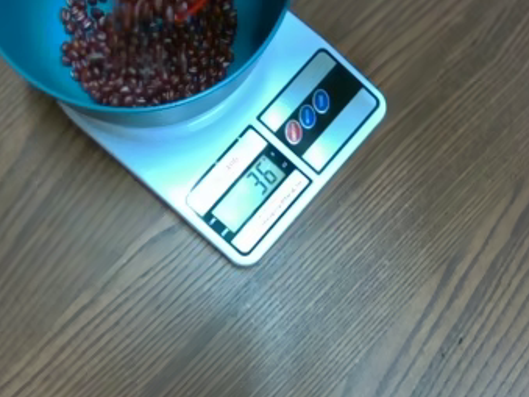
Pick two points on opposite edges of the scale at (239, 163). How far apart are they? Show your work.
True size: about 15.2 cm
Edge pixels: (153, 191), (303, 22)
Size in the image = sqrt((303 - 153)^2 + (191 - 22)^2) = 226 px
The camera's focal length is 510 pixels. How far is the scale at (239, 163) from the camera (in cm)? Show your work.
Depth = focal length * true size / size in the image = 510 * 15.2 / 226 = 34.3 cm
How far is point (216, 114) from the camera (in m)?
0.324
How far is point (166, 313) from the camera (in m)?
0.335
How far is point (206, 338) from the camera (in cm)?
33.4
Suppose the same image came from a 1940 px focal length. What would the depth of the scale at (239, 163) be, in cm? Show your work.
Depth = focal length * true size / size in the image = 1940 * 15.2 / 226 = 130.5 cm
